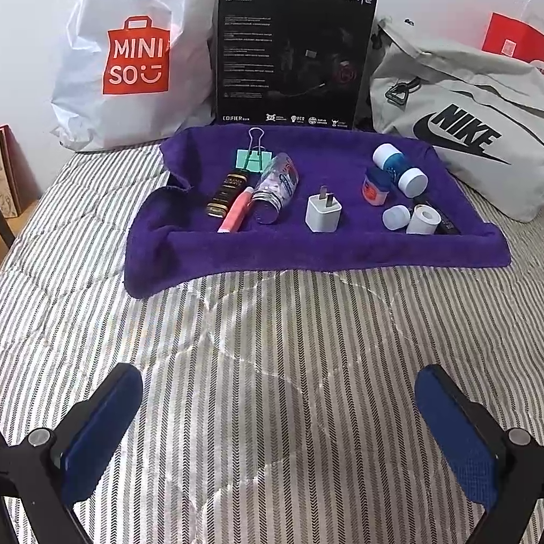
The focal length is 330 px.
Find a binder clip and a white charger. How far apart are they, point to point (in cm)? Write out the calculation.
Binder clip: pixel (255, 153), depth ~ 36.8 cm
White charger: pixel (323, 213), depth ~ 29.5 cm
Gap in the image plane ~ 10.9 cm
Depth gap = 36.8 - 29.5 = 7.3 cm
Distance = sqrt(gap in the image plane**2 + depth gap**2) = sqrt(10.9**2 + 7.3**2) = 13.1 cm
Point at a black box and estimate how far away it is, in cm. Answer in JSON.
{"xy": [292, 56], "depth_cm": 38.2}
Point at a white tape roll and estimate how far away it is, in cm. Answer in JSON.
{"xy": [422, 218], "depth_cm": 30.2}
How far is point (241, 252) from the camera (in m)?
0.27
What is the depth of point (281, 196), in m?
0.31
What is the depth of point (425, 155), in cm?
39.8
